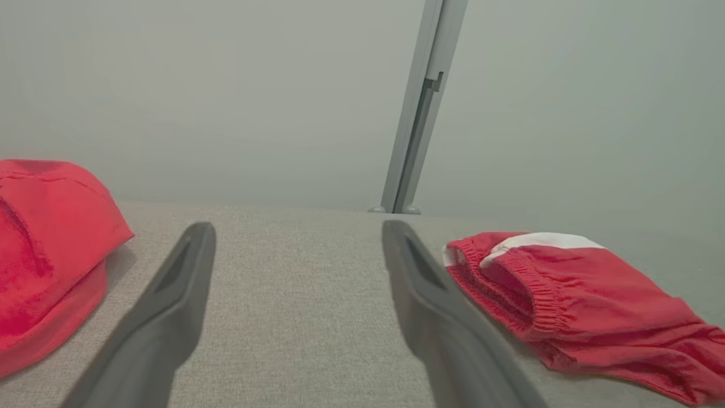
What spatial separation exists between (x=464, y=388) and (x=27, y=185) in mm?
311

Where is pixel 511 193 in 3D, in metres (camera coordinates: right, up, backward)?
(0.290, 0.021, -0.871)

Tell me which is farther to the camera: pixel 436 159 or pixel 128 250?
pixel 436 159

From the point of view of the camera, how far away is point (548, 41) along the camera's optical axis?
2.479 feet

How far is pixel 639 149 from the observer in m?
0.888

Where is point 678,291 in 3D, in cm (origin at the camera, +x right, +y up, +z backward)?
(32.2, -8.9, -46.4)

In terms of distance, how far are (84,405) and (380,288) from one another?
295mm

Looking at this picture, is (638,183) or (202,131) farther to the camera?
(638,183)

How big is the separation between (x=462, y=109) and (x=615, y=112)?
0.995ft

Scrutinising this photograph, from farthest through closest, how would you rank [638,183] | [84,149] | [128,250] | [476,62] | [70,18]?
[638,183] > [476,62] > [84,149] > [70,18] > [128,250]

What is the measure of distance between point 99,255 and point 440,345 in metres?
0.256

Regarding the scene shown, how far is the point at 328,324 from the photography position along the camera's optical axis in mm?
293

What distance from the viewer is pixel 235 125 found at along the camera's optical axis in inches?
26.18

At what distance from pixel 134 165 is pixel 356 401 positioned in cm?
57.2

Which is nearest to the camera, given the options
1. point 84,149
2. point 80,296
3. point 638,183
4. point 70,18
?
point 80,296

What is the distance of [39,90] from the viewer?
0.558m

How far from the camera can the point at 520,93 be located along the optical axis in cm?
78.6

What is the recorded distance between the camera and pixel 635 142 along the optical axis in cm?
87.9

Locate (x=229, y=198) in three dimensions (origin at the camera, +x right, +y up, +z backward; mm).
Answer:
(-230, 10, -706)

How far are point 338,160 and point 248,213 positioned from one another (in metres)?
0.331

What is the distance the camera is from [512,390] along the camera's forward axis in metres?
0.068

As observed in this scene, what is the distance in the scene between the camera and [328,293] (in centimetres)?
32.4

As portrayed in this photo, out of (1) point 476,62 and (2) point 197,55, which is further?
(1) point 476,62
